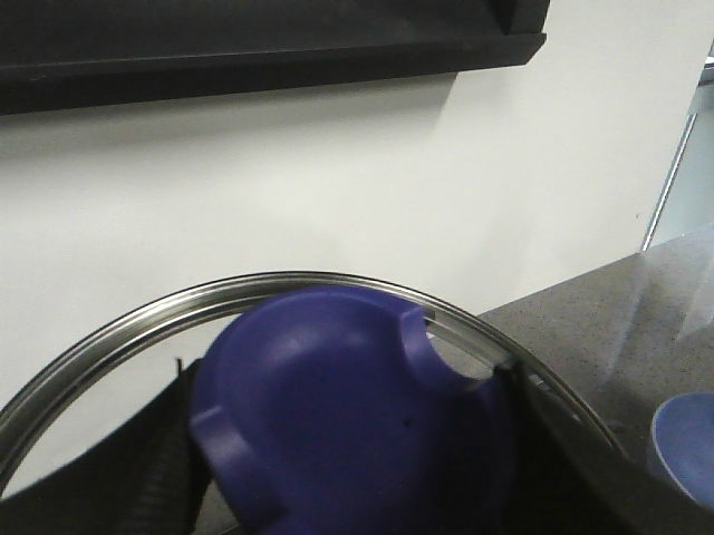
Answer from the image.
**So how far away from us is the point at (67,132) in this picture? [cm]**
around 31.2cm

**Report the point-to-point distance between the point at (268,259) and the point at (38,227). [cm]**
around 15.8cm

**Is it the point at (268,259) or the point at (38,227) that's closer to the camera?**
the point at (38,227)

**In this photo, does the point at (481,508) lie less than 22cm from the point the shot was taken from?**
yep

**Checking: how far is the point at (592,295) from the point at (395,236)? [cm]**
around 32.6cm

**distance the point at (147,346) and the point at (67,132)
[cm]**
around 19.4cm

